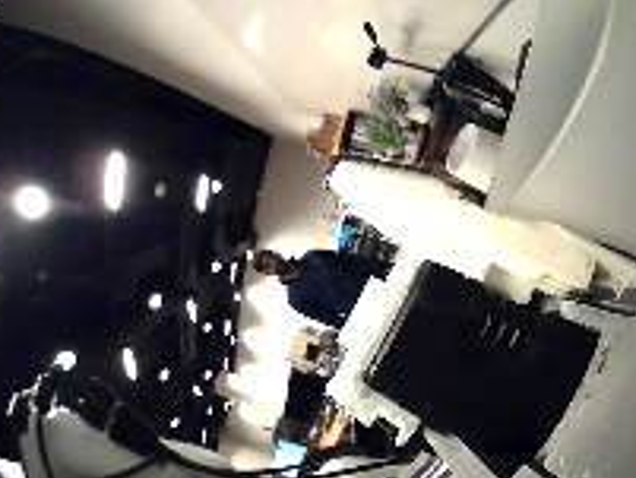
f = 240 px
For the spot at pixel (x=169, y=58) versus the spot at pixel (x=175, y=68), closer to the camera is the spot at pixel (x=169, y=58).
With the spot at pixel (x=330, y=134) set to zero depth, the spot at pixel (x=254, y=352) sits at 4.60 metres.
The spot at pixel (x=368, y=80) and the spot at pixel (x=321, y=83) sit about 0.47 metres from each other.
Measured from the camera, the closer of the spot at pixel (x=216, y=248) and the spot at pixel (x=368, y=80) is the spot at pixel (x=368, y=80).
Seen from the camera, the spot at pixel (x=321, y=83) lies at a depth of 1.71 metres.
